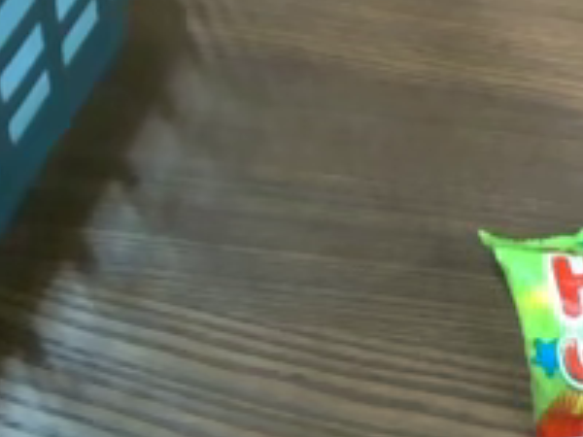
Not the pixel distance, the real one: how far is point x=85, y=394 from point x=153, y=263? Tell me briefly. roughly 5.2 cm
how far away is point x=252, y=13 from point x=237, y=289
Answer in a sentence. It comes to 13.8 cm.
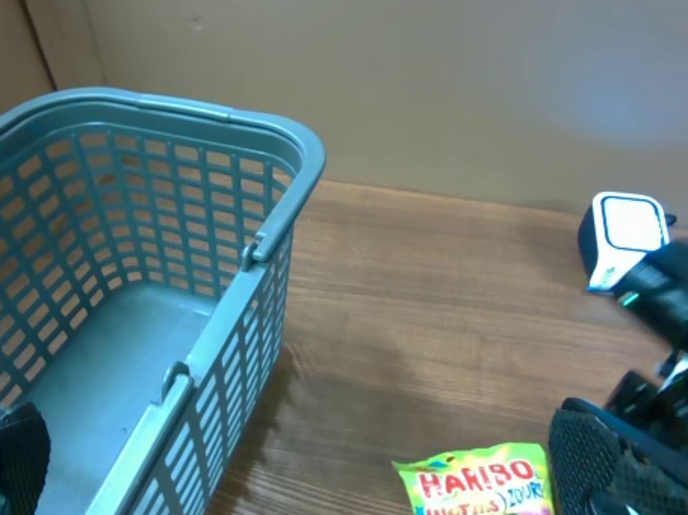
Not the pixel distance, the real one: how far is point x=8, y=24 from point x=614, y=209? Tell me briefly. roughly 83.7 cm
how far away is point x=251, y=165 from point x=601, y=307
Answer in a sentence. It comes to 49.1 cm.
